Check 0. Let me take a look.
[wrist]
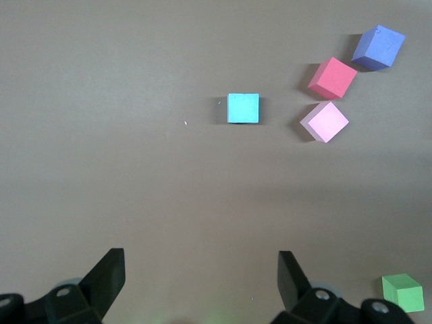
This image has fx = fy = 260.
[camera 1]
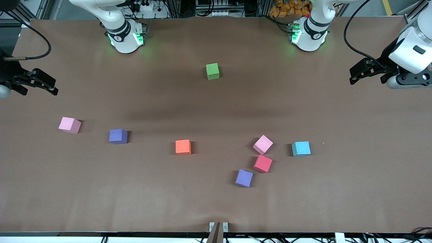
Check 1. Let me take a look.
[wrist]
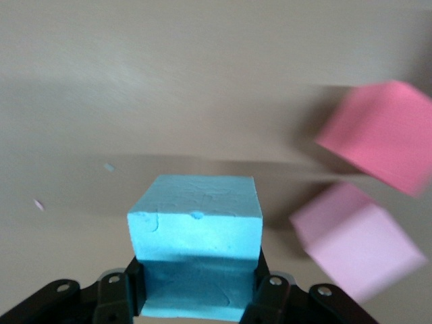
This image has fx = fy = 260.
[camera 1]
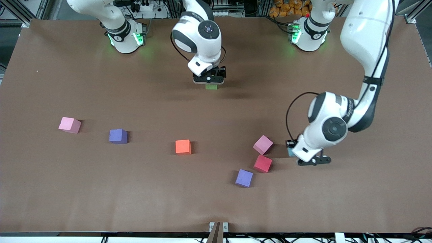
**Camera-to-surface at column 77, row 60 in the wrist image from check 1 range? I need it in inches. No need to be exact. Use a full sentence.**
Relative to the camera, the surface at column 77, row 60 in the wrist image from check 1 sits at a depth of 9 inches.

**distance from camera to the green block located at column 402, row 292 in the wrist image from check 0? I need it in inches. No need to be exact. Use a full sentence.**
From the look of it, the green block located at column 402, row 292 in the wrist image from check 0 is 24 inches from the camera.

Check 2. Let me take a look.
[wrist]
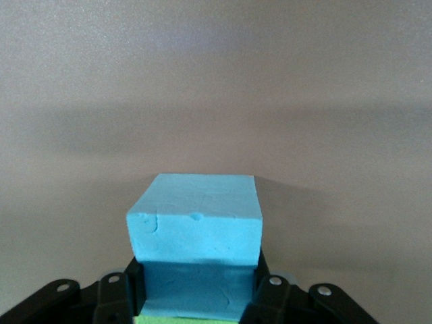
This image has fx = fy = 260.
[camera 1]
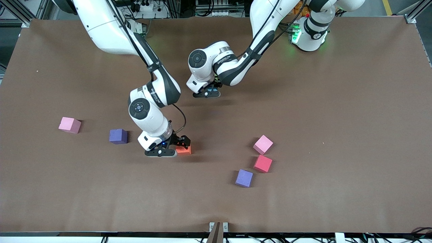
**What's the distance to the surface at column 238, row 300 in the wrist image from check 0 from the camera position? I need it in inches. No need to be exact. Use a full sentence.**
The distance from the camera to the surface at column 238, row 300 in the wrist image from check 0 is 27 inches.

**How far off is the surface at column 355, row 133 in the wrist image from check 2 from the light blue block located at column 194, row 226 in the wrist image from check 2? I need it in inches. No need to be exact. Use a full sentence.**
A straight line from the light blue block located at column 194, row 226 in the wrist image from check 2 to the surface at column 355, row 133 in the wrist image from check 2 would be 4 inches long.

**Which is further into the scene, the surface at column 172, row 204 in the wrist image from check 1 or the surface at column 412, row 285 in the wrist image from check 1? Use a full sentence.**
Ranking the surface at column 172, row 204 in the wrist image from check 1 and the surface at column 412, row 285 in the wrist image from check 1 by depth, the farther comes out as the surface at column 412, row 285 in the wrist image from check 1.

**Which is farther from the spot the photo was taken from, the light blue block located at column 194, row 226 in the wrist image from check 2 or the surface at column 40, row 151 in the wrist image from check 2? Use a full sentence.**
Of the light blue block located at column 194, row 226 in the wrist image from check 2 and the surface at column 40, row 151 in the wrist image from check 2, the one sitting further away is the surface at column 40, row 151 in the wrist image from check 2.

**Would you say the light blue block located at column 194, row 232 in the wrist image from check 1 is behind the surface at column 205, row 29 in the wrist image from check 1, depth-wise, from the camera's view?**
no

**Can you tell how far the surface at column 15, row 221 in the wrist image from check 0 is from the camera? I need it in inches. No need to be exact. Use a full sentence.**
The photo places the surface at column 15, row 221 in the wrist image from check 0 at a depth of 25 inches.

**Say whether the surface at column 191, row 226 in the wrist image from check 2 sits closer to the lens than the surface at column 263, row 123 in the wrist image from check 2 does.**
yes

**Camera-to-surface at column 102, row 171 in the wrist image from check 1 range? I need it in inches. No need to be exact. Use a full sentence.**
The surface at column 102, row 171 in the wrist image from check 1 has a depth from the camera of 10 inches.

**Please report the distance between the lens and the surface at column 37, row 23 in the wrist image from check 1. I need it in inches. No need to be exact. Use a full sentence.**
The distance from the camera to the surface at column 37, row 23 in the wrist image from check 1 comes out to 9 inches.

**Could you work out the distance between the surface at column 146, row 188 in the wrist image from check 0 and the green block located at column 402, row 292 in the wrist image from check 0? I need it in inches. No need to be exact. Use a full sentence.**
The actual distance between the surface at column 146, row 188 in the wrist image from check 0 and the green block located at column 402, row 292 in the wrist image from check 0 is close to 26 inches.

